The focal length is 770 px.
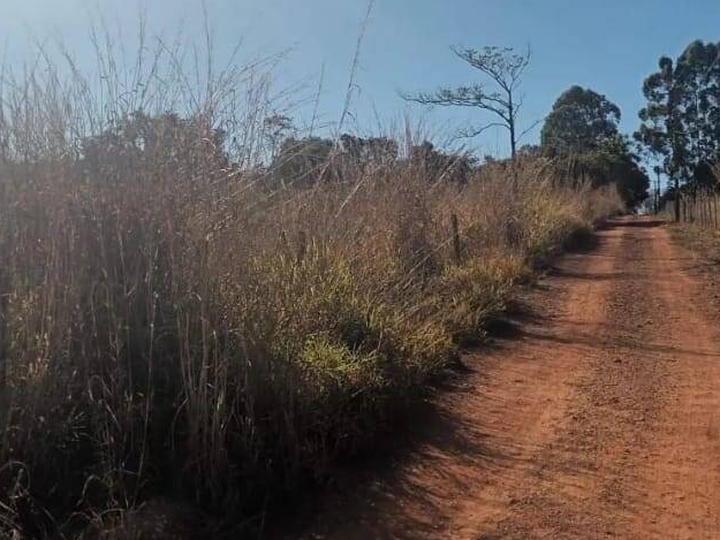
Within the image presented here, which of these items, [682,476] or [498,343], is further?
[498,343]

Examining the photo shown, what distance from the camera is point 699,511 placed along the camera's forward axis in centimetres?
398

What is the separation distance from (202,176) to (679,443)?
131 inches

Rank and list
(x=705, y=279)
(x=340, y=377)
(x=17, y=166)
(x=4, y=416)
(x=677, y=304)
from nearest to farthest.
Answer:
(x=4, y=416), (x=17, y=166), (x=340, y=377), (x=677, y=304), (x=705, y=279)

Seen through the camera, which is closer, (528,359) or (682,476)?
(682,476)

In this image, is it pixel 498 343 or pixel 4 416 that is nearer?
pixel 4 416

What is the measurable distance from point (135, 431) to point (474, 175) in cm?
1148

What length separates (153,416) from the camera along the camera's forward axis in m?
3.87

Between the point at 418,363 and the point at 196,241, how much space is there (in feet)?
7.65

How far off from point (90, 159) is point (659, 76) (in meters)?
56.7

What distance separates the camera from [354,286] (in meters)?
6.30

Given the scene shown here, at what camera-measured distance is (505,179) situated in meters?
15.6

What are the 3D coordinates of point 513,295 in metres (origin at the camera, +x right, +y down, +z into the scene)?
(2.12, 0.34, 11.34)

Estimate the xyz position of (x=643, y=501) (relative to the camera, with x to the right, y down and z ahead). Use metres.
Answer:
(1.37, 1.13, 4.10)

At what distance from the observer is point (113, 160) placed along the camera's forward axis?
4318 mm

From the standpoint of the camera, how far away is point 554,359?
7.68 m

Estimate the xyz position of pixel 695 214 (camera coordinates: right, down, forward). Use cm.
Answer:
(1482, -256, 3680)

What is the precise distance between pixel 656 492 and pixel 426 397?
1983mm

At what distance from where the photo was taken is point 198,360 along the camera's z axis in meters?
4.00

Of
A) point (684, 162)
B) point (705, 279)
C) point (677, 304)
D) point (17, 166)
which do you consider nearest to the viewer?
point (17, 166)

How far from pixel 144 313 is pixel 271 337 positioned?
724 mm

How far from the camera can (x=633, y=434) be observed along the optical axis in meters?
5.26

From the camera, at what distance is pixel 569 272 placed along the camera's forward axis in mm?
15929
